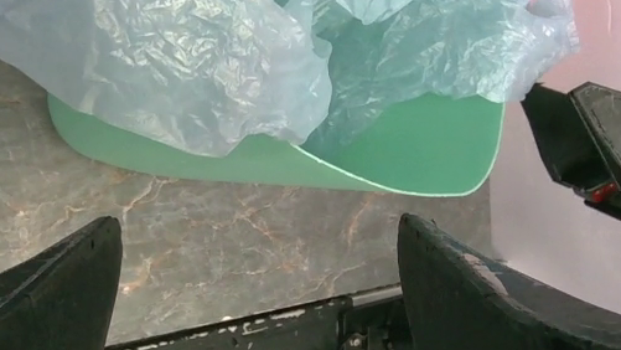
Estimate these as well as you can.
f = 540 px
[INFO] the crinkled trash bag at x=176, y=44 depth along approach from the gripper tips: 0.036 m
[INFO] side shift to align with the trash bin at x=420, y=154: right 0.103 m
[INFO] L/R offset from the gripper to the crinkled trash bag at x=176, y=44: left 0.021 m
[INFO] remaining stroke from the jaw tips to the trash bin: 0.141 m
